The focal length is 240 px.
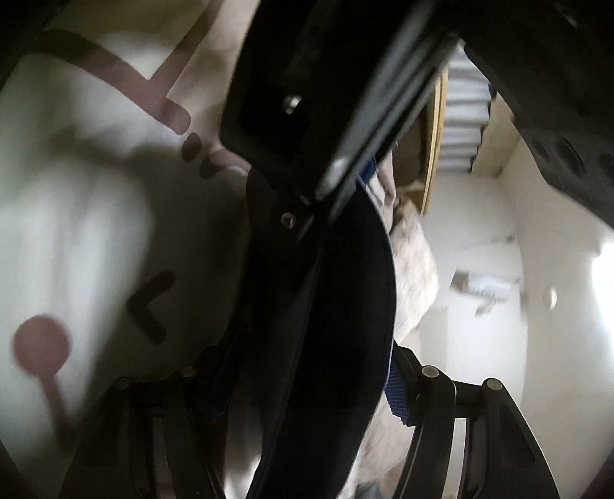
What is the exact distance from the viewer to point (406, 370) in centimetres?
7.5

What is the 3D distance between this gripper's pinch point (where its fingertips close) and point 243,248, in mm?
65

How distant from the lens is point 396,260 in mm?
709

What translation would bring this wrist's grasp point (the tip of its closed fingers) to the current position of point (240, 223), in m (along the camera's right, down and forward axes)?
(-0.044, -0.061, 0.014)

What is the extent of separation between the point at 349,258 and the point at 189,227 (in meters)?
0.079

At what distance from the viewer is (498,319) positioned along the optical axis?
39.59 inches

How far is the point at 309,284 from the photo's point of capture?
9.3 cm

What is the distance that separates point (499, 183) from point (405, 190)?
0.833 metres

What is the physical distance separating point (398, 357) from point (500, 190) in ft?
5.567

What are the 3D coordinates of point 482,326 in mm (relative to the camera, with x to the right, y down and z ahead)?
(991, 362, 1038)

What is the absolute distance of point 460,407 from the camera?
58mm

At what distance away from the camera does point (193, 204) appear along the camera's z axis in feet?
0.355

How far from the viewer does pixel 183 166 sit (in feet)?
0.322

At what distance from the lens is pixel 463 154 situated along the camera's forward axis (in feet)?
3.512

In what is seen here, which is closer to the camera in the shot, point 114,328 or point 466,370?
point 114,328

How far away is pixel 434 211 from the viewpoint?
128.3 cm

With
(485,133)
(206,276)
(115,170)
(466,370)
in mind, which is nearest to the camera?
(115,170)

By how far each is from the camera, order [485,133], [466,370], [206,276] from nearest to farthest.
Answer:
[206,276], [485,133], [466,370]

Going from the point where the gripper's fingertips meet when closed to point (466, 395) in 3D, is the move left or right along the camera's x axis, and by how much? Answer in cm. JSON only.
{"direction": "right", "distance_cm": 5.6}

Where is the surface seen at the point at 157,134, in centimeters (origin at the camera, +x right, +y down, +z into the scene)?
(-6.9, -5.8, 7.9)

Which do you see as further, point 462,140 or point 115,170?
point 462,140

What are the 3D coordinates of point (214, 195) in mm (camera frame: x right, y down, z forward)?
(-53, -37, 121)

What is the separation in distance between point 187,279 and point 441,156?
1.462 meters

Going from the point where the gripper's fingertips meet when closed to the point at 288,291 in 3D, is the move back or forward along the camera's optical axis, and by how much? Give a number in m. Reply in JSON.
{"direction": "back", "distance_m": 0.029}

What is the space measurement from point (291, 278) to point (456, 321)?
134.9 cm

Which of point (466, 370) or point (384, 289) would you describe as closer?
point (384, 289)

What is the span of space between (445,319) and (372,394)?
1.326m
